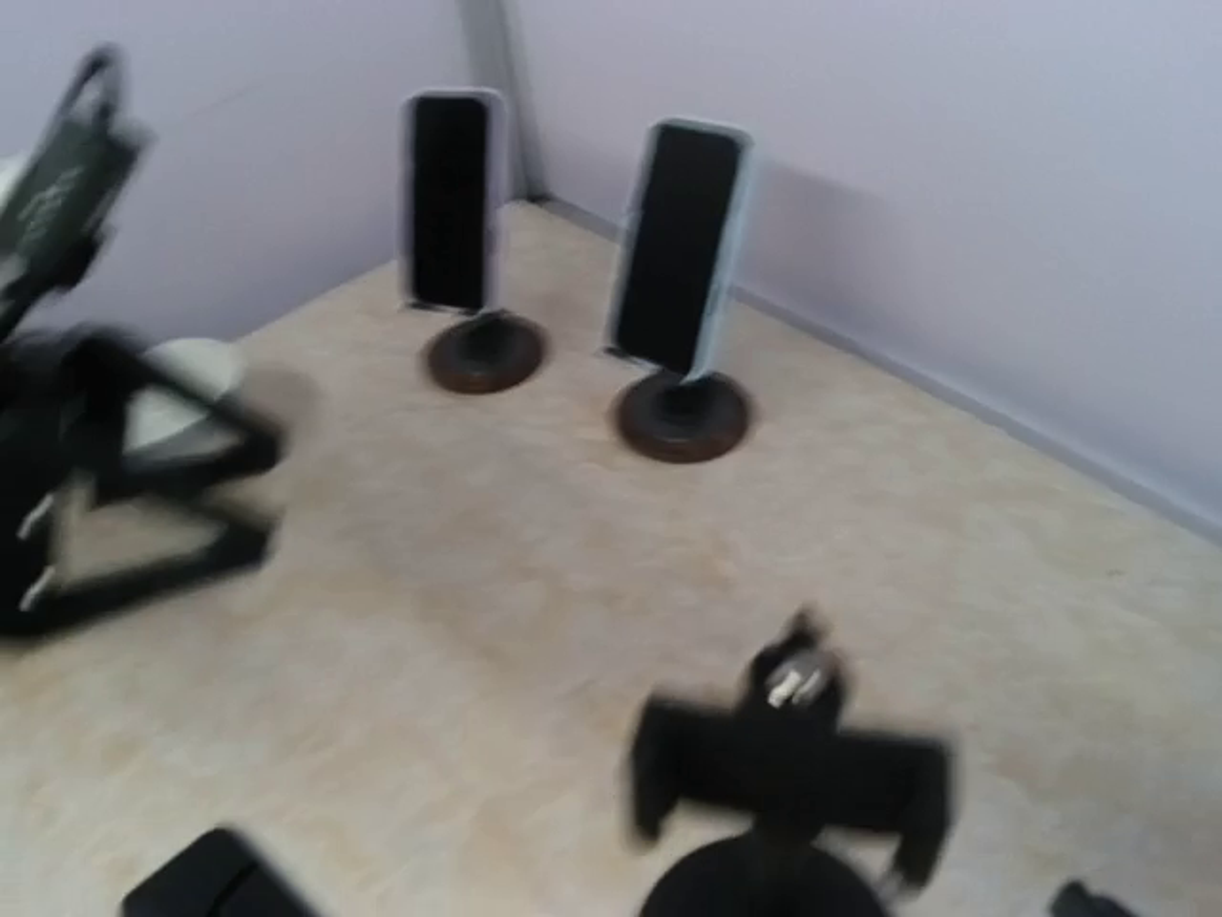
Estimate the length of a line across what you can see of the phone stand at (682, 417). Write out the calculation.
Real span ~ 8.8 cm
Edges: (615, 417), (749, 417)
Apparent span = 749 - 615 = 134 px
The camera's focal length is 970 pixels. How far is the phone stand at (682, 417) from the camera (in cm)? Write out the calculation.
Depth = focal length * real span / apparent span = 970 * 8.8 / 134 = 63.7 cm
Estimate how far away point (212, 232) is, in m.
0.768
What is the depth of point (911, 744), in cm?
20.8
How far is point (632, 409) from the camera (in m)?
0.645
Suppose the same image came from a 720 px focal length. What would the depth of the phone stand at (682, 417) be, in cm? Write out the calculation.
Depth = focal length * real span / apparent span = 720 * 8.8 / 134 = 47.3 cm
